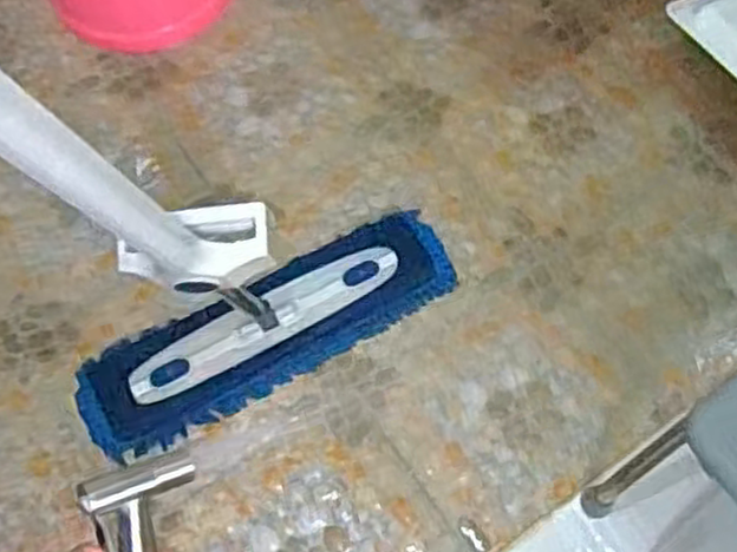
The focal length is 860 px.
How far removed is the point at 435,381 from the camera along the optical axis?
1.099 meters

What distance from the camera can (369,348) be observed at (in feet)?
3.649

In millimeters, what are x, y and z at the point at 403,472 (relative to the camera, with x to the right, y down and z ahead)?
(47, 243, 1058)

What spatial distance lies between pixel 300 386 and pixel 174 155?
0.416 metres

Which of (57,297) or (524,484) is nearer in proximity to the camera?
(524,484)

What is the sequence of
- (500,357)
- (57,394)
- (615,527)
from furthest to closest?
1. (57,394)
2. (500,357)
3. (615,527)

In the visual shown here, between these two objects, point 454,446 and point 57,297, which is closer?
point 454,446

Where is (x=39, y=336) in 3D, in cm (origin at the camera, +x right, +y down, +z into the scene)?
(-43.7, 8.5, 124.3)

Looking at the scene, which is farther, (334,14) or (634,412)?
(334,14)

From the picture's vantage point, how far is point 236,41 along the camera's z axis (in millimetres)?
1348

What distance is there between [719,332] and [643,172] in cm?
26.8

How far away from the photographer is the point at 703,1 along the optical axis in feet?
3.697

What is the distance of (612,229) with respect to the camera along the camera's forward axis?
3.870 ft

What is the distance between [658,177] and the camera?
119.5cm

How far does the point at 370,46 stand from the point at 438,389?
1.803 feet

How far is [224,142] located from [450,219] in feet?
1.175

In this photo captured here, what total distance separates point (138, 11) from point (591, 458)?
0.908 m

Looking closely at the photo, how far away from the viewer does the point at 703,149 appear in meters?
1.194

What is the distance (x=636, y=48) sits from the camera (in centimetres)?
127.0

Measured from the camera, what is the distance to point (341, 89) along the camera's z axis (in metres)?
1.316

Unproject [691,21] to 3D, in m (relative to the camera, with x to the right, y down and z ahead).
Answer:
(0.443, -0.348, 1.133)

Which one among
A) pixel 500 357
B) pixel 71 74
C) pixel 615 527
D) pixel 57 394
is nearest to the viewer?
pixel 615 527

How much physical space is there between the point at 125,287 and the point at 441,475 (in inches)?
20.58
